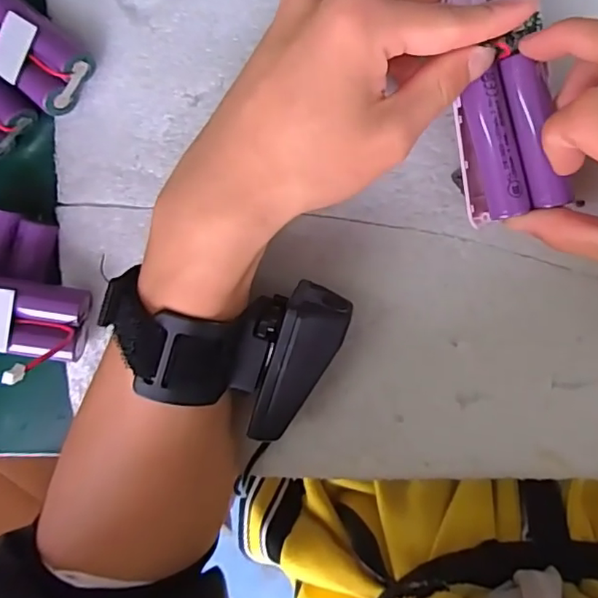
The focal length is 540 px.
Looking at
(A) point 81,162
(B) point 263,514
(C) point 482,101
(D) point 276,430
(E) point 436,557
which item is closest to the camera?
(C) point 482,101

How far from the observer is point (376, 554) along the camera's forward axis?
0.404 m

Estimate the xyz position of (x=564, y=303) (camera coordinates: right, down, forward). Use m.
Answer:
(0.126, 0.002, 0.242)

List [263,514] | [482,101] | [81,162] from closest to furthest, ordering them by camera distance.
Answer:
1. [482,101]
2. [81,162]
3. [263,514]

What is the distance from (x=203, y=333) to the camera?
0.217 meters

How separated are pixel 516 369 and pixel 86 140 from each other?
244mm

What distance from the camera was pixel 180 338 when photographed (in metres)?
0.212

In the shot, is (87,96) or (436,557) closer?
(87,96)

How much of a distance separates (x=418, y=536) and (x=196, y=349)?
25.6 centimetres

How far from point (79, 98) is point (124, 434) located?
16.5 centimetres

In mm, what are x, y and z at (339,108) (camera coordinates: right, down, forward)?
(14, -67, 180)

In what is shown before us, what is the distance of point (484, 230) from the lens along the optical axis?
24.7 cm

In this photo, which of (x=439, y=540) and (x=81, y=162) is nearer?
(x=81, y=162)

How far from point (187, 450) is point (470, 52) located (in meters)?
0.198

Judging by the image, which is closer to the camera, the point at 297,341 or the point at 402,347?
the point at 297,341

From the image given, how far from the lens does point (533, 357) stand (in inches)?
9.82

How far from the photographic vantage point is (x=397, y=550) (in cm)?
39.3

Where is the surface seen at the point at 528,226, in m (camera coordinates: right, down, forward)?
(0.099, -0.031, 0.218)

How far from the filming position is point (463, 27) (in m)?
0.182

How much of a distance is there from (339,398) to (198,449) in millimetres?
70

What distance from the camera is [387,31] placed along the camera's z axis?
172mm

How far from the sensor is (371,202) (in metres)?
0.256

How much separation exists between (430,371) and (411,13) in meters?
0.162
